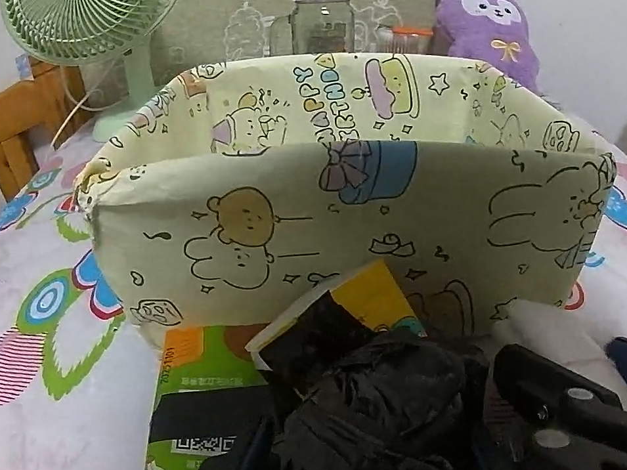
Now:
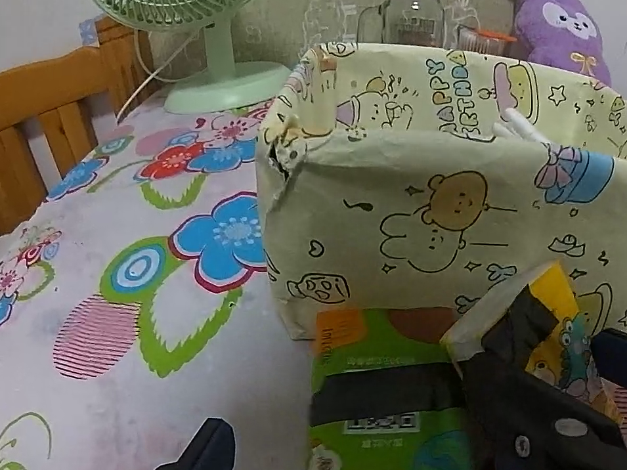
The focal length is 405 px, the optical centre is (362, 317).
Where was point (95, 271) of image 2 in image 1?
[14, 305]
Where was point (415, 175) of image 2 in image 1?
[193, 201]
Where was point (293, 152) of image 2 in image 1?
[89, 198]
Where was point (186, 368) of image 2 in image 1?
[75, 391]
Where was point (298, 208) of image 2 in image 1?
[111, 244]
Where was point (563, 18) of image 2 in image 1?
[483, 5]
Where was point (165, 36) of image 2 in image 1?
[93, 65]
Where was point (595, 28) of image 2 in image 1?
[519, 13]
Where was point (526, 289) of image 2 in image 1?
[325, 298]
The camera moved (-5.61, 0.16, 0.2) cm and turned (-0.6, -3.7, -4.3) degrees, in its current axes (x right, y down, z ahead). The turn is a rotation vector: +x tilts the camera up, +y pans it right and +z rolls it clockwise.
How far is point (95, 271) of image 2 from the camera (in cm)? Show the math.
Match in image 1: (14, 305)
Lens distortion: too large to triangulate
Depth ≈ 21.5 cm
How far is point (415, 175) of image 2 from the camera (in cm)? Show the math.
Match in image 1: (193, 201)
Lens distortion: too large to triangulate
Depth ≈ 11.2 cm
